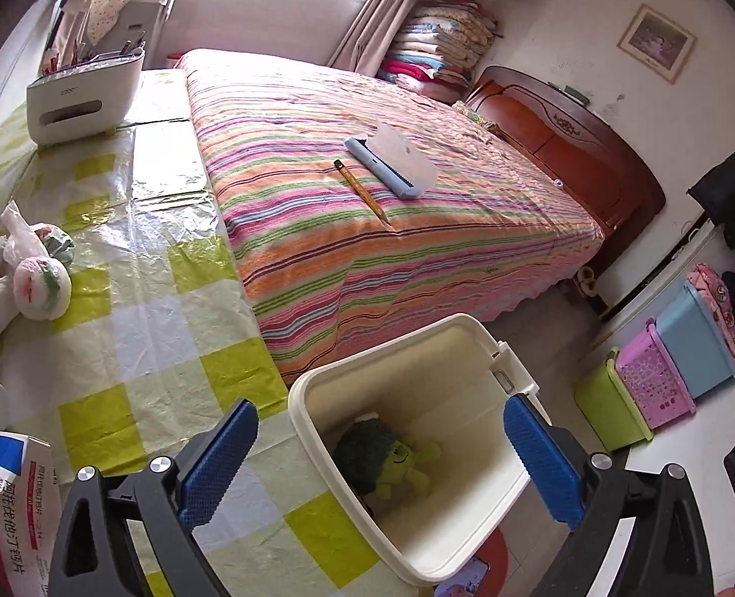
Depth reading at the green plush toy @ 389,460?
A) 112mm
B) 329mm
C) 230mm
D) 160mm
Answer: B) 329mm
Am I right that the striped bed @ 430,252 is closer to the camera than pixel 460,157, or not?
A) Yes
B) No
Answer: A) Yes
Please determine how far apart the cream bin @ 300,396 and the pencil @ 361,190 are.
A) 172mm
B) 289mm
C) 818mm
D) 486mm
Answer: B) 289mm
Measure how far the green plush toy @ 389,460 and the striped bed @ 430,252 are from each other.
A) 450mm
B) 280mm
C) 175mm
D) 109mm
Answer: B) 280mm
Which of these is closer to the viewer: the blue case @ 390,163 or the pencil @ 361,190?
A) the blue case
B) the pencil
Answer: B) the pencil
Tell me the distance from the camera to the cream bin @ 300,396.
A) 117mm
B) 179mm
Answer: B) 179mm
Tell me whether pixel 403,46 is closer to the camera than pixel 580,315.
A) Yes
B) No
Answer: B) No
